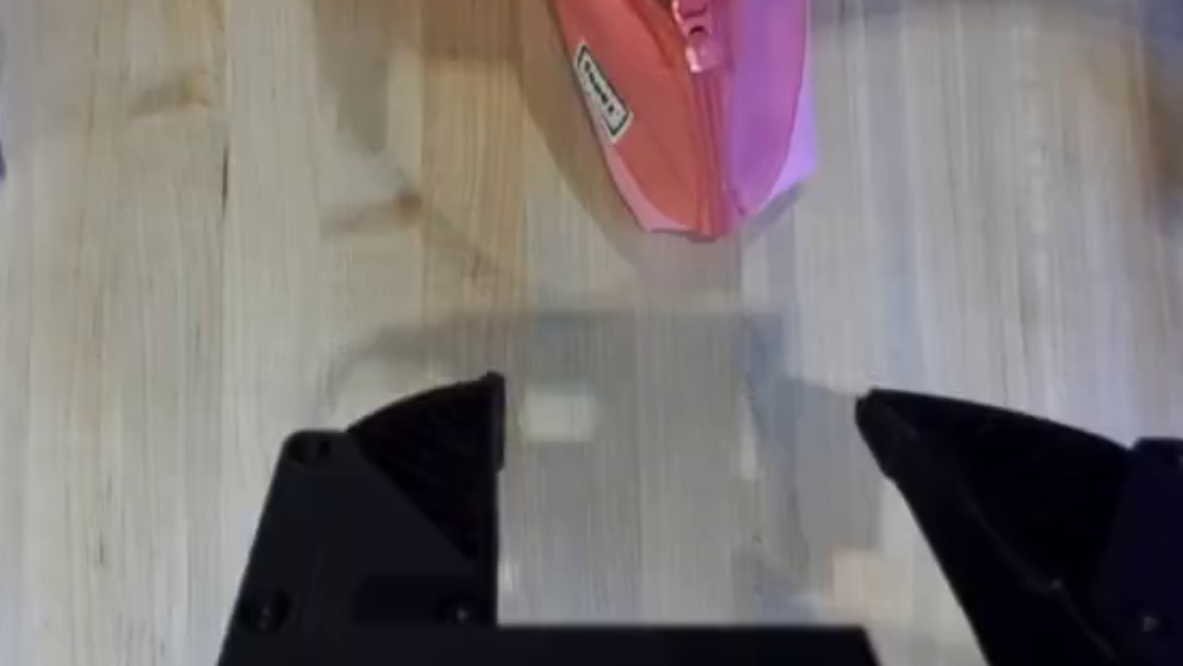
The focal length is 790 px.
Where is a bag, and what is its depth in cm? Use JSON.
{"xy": [693, 72], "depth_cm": 25.0}
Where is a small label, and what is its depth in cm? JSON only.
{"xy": [610, 109], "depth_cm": 30.1}
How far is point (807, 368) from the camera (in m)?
0.328
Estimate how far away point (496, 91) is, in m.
0.349
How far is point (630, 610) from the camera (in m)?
0.328
